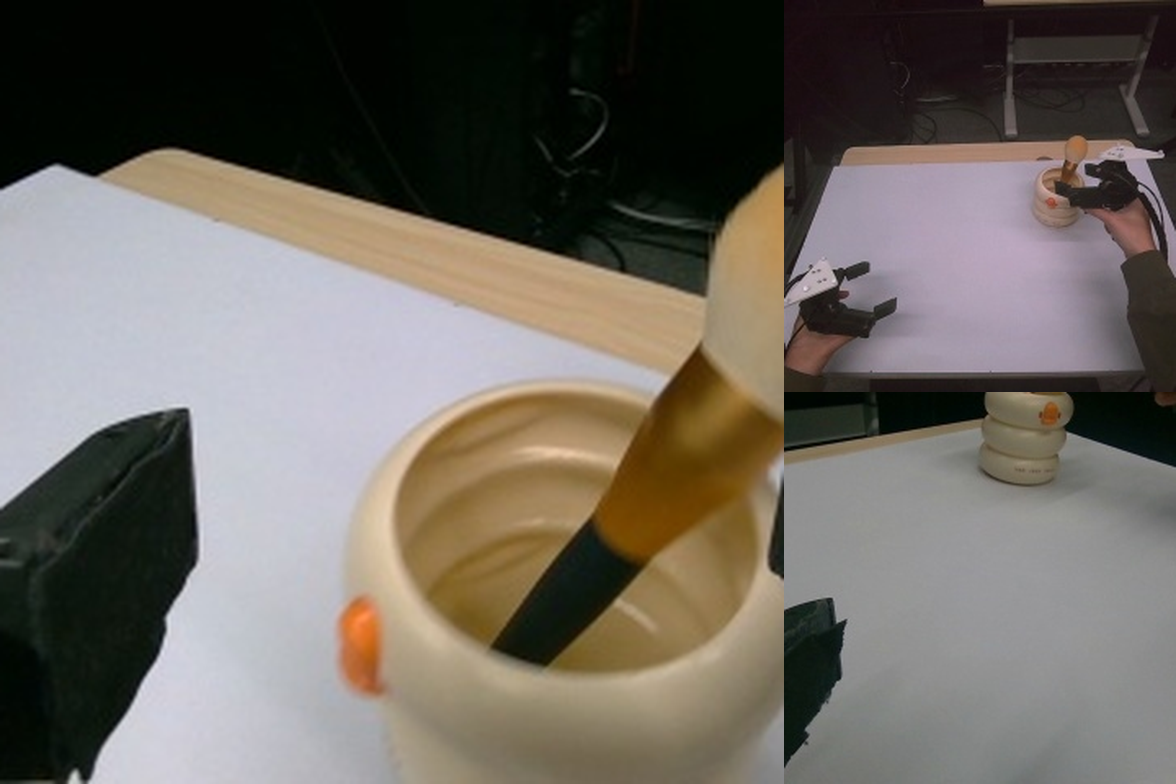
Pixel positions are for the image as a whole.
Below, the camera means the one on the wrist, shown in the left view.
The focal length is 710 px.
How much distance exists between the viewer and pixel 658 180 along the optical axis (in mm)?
1711

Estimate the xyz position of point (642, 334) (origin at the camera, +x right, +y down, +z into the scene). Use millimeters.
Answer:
(128, -29, 360)

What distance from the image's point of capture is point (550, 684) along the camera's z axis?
12.9cm

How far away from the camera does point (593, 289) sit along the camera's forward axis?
1.330 ft

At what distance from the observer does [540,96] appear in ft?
4.576

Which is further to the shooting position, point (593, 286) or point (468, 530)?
point (593, 286)

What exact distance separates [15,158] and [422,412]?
80.7cm

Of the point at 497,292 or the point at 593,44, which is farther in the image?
the point at 593,44

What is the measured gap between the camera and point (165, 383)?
36.2 cm

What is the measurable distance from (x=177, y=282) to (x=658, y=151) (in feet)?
5.117

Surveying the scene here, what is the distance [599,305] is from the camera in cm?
38.8

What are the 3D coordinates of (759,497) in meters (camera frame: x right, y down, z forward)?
(0.080, 0.023, 0.152)

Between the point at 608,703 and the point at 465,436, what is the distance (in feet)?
0.249

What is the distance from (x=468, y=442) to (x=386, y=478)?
2.9 cm

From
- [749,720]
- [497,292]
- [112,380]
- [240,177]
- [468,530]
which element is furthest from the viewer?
[240,177]

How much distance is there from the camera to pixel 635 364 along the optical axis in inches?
13.32

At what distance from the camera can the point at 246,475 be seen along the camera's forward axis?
1.012ft
